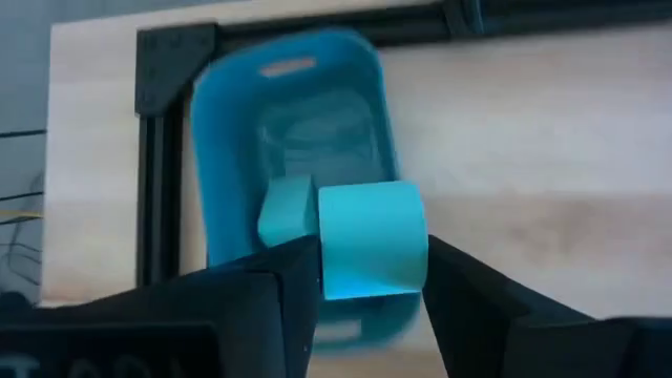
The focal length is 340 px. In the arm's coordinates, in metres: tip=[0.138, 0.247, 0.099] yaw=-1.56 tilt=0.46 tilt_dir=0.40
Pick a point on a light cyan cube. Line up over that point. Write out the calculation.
Light cyan cube: at (374, 236)
Spot straight below the gripper: (370, 251)
Offset right in the picture ≈ 0.002 m
Offset up in the picture ≈ 0.006 m
Picture right, in the arm's axes = (cos(yaw), sin(yaw)) = (cos(-1.56), sin(-1.56)) = (0.011, -1.000)
Picture up, in the arm's axes = (-sin(yaw), cos(yaw)) = (1.000, 0.011)
Move = offset right × picture right + offset up × picture up = 0.002 × (0.011, -1.000) + 0.006 × (1.000, 0.011) = (0.006, -0.002) m
New position = tip + move = (0.138, 0.247) + (0.006, -0.002) = (0.144, 0.245) m
Distance to move = √(0.006² + (-0.002)²) = 0.006 m
Lined up before the move (within 0.02 m)? 0.006 < 0.02, so yes
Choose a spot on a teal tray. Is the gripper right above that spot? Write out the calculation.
Teal tray: at (210, 116)
Spot straight below the gripper: (370, 251)
Offset right in the picture ≈ -0.100 m
Offset up in the picture ≈ 0.071 m
Picture right, in the arm's axes = (cos(yaw), sin(yaw)) = (cos(-1.56), sin(-1.56)) = (0.011, -1.000)
Picture up, in the arm's axes = (-sin(yaw), cos(yaw)) = (1.000, 0.011)
Move = offset right × picture right + offset up × picture up = -0.100 × (0.011, -1.000) + 0.071 × (1.000, 0.011) = (0.070, 0.101) m
New position = tip + move = (0.138, 0.247) + (0.070, 0.101) = (0.208, 0.348) m
Distance to move = √(0.070² + 0.101²) = 0.123 m
Lined up (within 0.02 m)? 0.123 ≥ 0.02, so no
